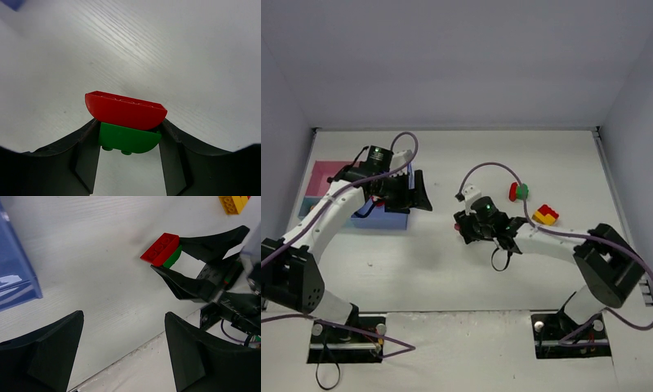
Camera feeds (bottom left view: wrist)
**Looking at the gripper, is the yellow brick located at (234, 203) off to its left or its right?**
right

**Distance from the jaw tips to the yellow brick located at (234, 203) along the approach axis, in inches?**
11.9

